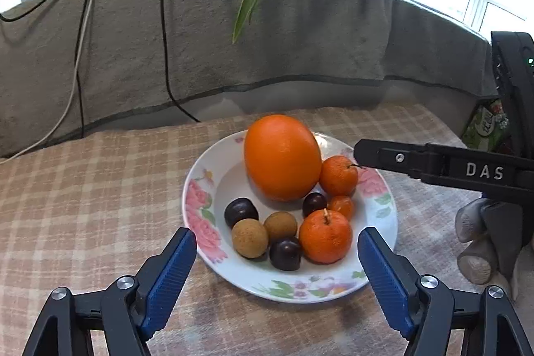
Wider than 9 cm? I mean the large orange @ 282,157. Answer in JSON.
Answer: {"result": false}
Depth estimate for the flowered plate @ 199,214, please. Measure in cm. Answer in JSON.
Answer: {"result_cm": 18.2}
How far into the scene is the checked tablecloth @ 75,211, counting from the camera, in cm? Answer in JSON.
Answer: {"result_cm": 18.7}
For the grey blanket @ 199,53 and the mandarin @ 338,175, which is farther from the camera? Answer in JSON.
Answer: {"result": "grey blanket"}
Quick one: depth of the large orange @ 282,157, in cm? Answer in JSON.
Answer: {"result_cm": 19.6}
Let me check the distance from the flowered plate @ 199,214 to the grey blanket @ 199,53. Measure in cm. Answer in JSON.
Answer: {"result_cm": 19.6}
